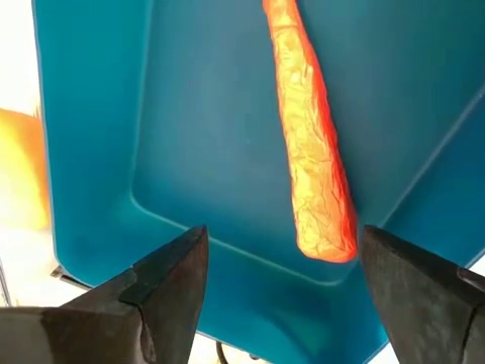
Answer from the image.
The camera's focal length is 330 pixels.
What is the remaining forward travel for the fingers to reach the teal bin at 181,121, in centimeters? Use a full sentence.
Along the tool axis, the teal bin at 181,121 sits beyond the tool tip by 11cm.
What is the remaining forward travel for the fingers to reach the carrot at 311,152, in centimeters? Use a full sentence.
Along the tool axis, the carrot at 311,152 sits beyond the tool tip by 6cm.
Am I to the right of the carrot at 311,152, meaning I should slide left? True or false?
false
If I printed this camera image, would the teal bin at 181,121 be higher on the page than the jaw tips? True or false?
True.
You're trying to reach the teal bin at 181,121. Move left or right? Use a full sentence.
In this image, the teal bin at 181,121 sits on the gripper's left.
